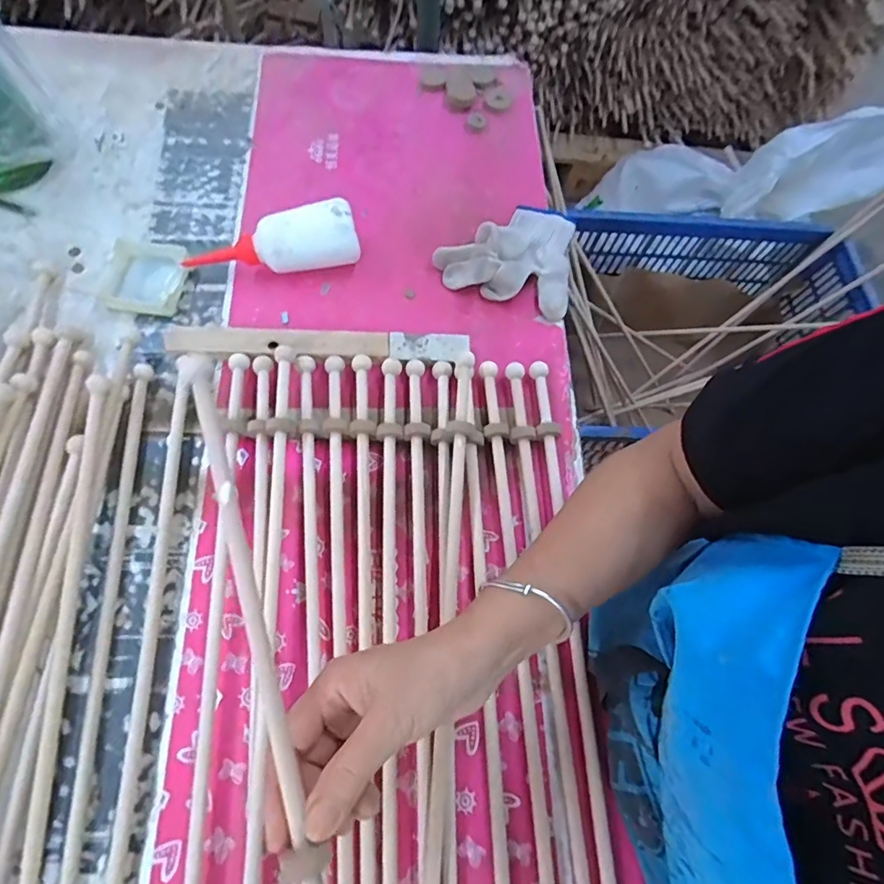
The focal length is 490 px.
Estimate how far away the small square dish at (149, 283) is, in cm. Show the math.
Opposite edges: (103, 279), (186, 278)
Physical size ≈ 8.6 cm
Size in pixels = √((186 - 103)² + (279 - 278)²) = 83 px
Depth = focal length × physical size / size in pixels = 490 × 8.6 / 83 = 50.8 cm
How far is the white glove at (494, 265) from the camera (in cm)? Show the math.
Opposite edges: (433, 265), (570, 266)
Physical size ≈ 15.1 cm
Size in pixels = √((570 - 433)² + (266 - 265)²) = 137 px
Depth = focal length × physical size / size in pixels = 490 × 15.1 / 137 = 54.0 cm
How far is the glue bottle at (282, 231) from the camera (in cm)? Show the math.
Opposite edges: (180, 263), (355, 229)
Physical size ≈ 18.4 cm
Size in pixels = √((355 - 180)² + (263 - 229)²) = 178 px
Depth = focal length × physical size / size in pixels = 490 × 18.4 / 178 = 50.7 cm
